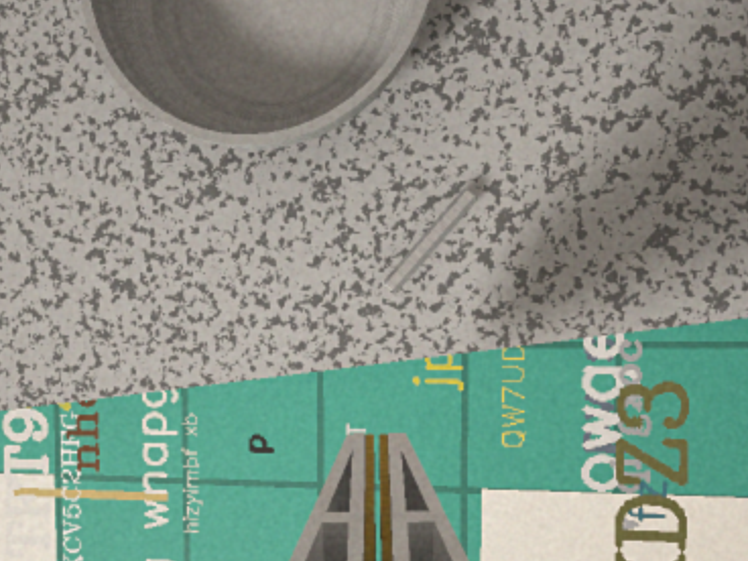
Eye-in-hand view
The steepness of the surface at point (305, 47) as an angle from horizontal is 0°.
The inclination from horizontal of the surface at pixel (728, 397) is 0°.
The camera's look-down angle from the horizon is 83°.
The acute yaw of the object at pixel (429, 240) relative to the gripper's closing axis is 48°.
